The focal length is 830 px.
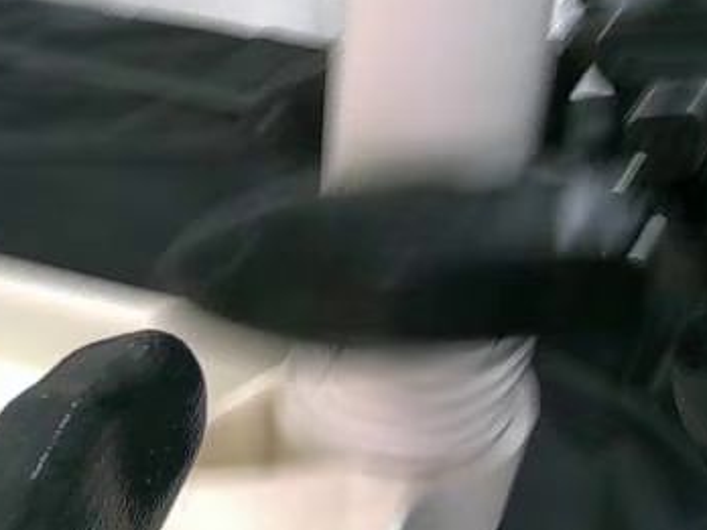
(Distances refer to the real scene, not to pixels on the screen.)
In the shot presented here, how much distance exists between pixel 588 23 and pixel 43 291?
16.1 cm

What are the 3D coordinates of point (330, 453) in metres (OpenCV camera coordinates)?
(-0.005, 0.043, 0.188)

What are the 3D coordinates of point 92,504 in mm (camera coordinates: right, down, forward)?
(-21, 20, 69)

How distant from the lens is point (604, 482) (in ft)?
0.75

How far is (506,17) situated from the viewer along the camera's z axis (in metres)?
0.14

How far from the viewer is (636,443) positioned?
0.791ft

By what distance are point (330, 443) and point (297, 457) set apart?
0.038 ft

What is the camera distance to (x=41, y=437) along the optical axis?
0.07 meters

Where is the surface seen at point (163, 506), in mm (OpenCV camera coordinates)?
(-20, 25, 87)

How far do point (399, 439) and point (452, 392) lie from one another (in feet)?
0.05

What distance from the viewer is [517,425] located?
19.6 cm

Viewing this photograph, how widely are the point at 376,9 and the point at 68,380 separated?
93 millimetres

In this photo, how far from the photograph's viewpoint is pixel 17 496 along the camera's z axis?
63 millimetres

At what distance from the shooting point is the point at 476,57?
0.14 metres

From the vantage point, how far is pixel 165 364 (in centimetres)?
9.0

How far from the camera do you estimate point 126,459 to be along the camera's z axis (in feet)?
0.25
